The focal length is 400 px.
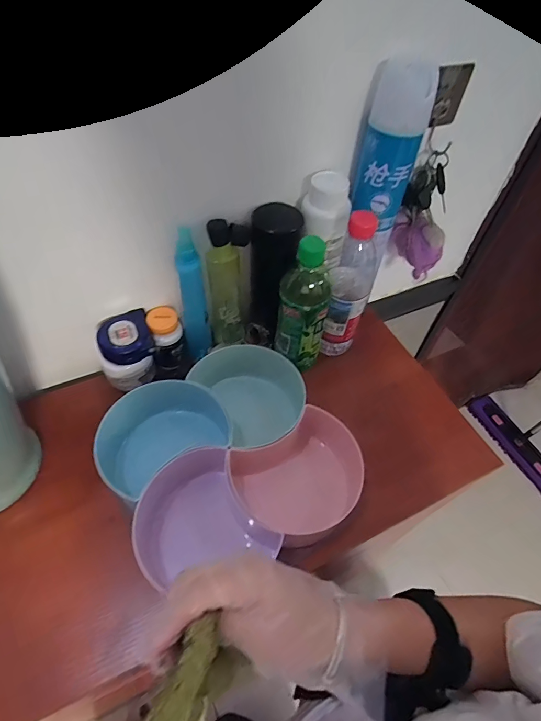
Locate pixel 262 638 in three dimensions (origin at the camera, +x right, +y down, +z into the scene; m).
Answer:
(-0.005, 0.167, 0.242)

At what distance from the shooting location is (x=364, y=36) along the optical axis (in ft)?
1.473

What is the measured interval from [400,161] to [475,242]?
40.8 centimetres

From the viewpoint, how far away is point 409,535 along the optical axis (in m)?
1.366

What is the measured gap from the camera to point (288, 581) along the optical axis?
0.848 feet

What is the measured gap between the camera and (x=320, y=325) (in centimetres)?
53.3

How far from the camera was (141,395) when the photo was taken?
0.496 meters

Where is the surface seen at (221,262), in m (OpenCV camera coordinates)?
(-0.060, -0.121, 0.497)

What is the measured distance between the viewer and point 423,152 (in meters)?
0.548

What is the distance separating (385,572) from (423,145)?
1333mm

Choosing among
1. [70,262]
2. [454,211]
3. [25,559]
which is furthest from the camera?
[454,211]

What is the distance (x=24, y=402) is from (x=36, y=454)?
8.8 centimetres

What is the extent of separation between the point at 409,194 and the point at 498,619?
0.513m

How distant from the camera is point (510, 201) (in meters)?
0.704

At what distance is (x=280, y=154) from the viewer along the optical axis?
534 mm

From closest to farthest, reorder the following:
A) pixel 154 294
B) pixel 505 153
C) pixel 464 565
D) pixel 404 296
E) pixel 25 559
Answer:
1. pixel 25 559
2. pixel 154 294
3. pixel 505 153
4. pixel 404 296
5. pixel 464 565

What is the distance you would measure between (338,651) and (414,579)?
1321 millimetres

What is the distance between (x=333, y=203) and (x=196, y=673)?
1.524ft

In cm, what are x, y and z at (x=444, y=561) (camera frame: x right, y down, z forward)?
(58.8, 67.8, 135.9)

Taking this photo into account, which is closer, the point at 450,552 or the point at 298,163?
the point at 298,163

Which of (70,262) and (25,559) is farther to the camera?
(70,262)

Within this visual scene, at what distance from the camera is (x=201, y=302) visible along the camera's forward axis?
1.727 feet

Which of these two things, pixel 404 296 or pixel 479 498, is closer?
pixel 404 296
